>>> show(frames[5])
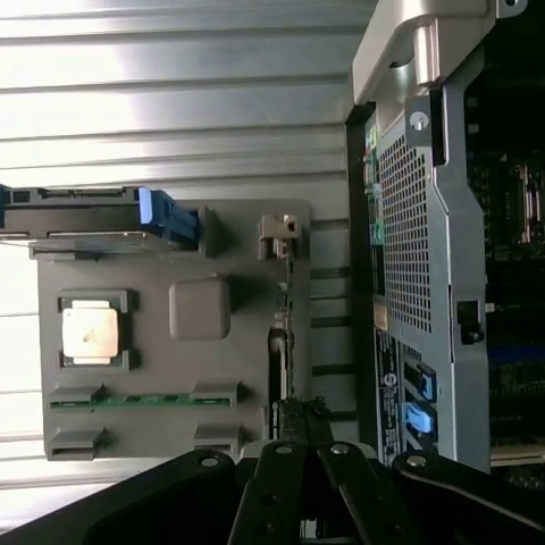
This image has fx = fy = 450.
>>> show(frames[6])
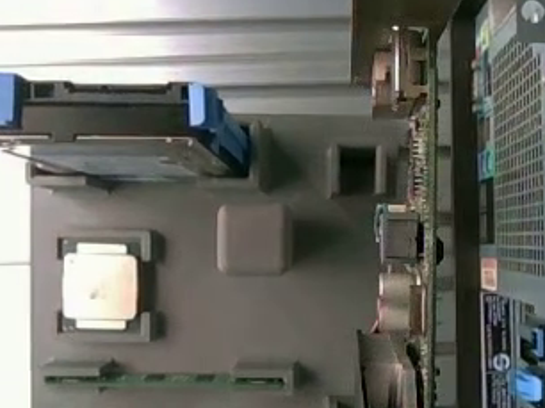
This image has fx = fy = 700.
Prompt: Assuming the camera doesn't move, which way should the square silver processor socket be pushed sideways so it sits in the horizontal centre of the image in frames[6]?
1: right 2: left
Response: 1

